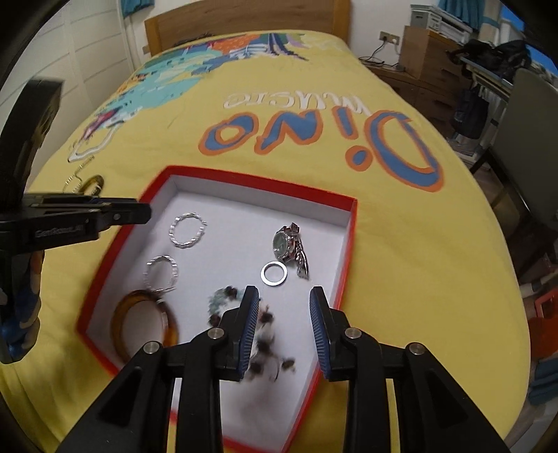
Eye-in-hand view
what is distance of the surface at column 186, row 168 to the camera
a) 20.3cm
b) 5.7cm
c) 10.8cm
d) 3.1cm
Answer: a
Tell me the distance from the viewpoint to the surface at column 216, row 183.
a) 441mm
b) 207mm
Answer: b
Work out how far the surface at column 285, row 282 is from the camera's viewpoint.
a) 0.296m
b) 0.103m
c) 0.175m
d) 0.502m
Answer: c
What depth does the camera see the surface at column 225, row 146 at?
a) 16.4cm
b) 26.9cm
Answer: b
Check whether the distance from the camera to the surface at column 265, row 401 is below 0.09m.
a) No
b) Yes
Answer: a
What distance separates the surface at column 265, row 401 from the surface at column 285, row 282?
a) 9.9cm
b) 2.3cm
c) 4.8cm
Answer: a
